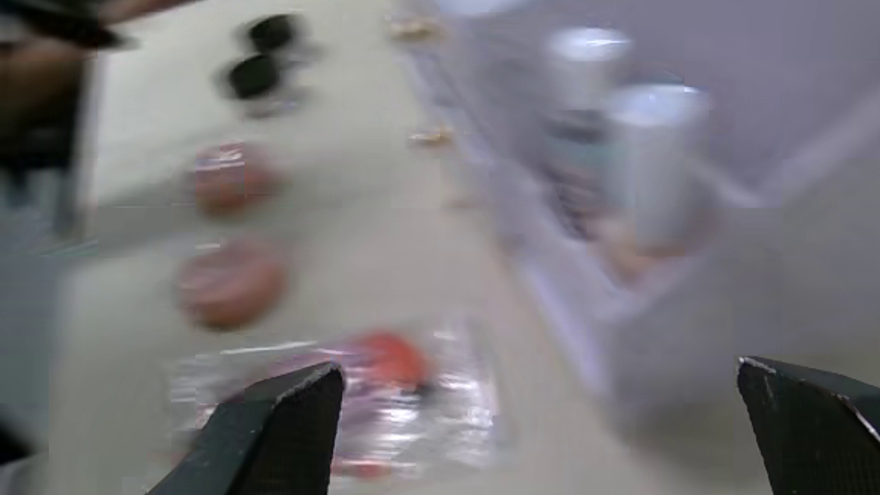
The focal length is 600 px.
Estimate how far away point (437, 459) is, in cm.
21.8
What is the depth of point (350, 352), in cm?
26.0
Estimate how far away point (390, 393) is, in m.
0.242
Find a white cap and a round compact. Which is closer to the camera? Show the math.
White cap: pixel (585, 55), depth: about 20.5 cm
Round compact: pixel (229, 284), depth: about 29.7 cm
Compare the depths: 20.5 < 29.7
Closer: white cap
